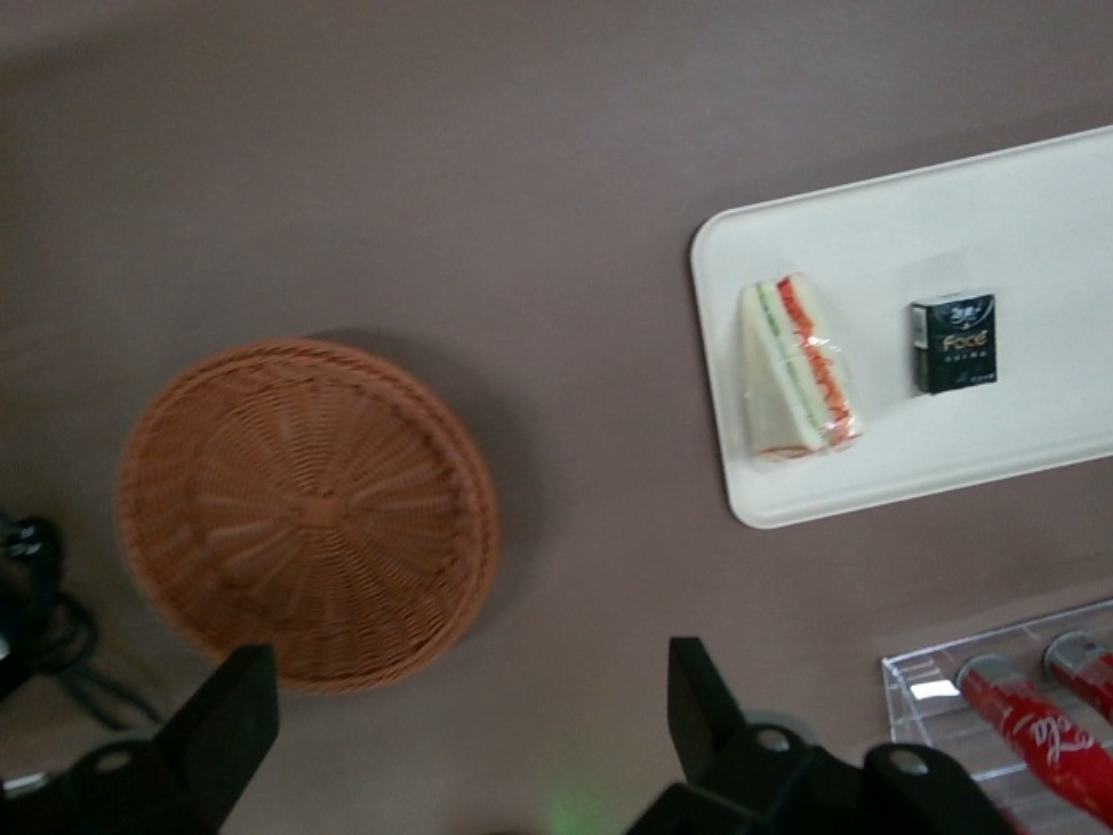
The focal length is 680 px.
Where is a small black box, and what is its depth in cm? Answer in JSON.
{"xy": [952, 343], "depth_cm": 51.8}
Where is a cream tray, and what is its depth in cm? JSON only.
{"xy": [1025, 228], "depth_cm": 52.5}
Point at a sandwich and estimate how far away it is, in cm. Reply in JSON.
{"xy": [795, 371], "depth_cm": 52.9}
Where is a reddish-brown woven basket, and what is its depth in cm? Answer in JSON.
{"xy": [306, 505], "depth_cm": 56.2}
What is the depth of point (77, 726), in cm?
62.4
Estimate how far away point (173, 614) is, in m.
0.535
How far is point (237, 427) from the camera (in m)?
0.540
